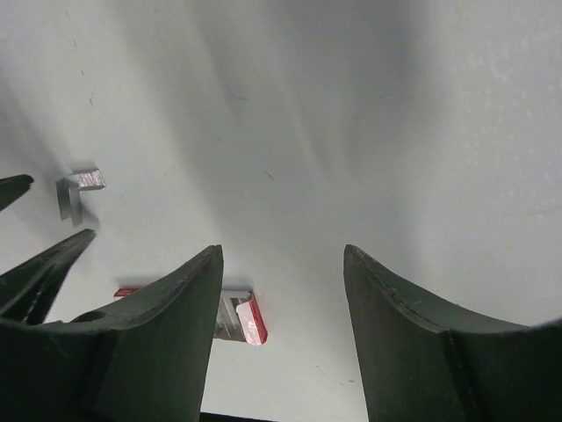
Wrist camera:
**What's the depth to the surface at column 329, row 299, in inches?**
8.1 in or so.

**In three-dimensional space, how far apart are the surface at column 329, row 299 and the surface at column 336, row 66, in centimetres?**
Roughly 13.0 cm in a straight line.

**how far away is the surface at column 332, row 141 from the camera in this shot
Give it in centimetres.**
16.2 cm or so.

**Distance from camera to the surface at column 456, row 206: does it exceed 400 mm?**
no

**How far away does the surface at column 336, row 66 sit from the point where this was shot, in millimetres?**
It's roughly 146 mm from the lens.

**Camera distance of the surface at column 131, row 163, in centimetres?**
The surface at column 131, row 163 sits about 21.8 cm away.

